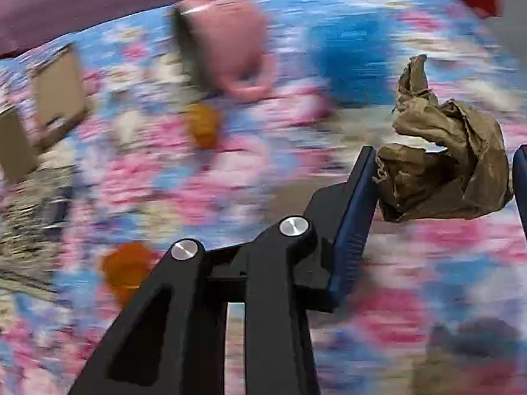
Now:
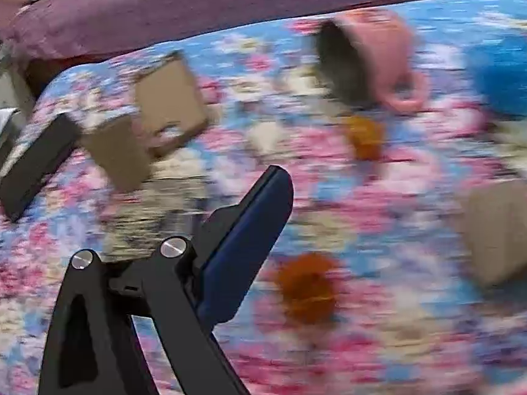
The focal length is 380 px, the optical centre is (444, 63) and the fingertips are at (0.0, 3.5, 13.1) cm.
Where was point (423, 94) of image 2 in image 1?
[270, 80]
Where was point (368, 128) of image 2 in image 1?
[204, 117]
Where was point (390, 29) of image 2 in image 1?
[235, 12]
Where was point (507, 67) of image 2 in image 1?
[338, 48]
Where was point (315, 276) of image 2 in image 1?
[135, 266]
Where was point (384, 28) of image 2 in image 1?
[229, 11]
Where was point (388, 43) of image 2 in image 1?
[233, 27]
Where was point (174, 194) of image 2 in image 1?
[48, 183]
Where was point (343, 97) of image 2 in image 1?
[198, 84]
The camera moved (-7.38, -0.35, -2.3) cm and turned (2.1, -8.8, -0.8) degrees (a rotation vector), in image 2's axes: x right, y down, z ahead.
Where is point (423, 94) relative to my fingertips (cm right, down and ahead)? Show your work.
In image 1: (270, 80)
Lens distortion: too large to triangulate
Estimated depth ≈ 30.6 cm
Right of the camera = (x − centre x) × depth / focal length = (423 − 444) × 30.6 / 380 = -1.7 cm
Down from the camera = (y − centre y) × depth / focal length = (94 − 63) × 30.6 / 380 = 2.5 cm
Offset = (right, down, depth) − fingertips = (-1.7, 2.5, 30.6) − (0.0, 3.5, 13.1) = (-1.7, -1.0, 17.5) cm
Between the fingers? no
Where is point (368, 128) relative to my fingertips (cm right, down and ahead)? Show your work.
In image 1: (204, 117)
Lens distortion: too large to triangulate
Estimated depth ≈ 25.5 cm
Right of the camera ≈ -5.2 cm
Down from the camera ≈ 4.5 cm
Offset = (right, down, depth) − fingertips = (-5.2, 4.5, 25.5) − (0.0, 3.5, 13.1) = (-5.2, 1.0, 12.4) cm
Between the fingers? no
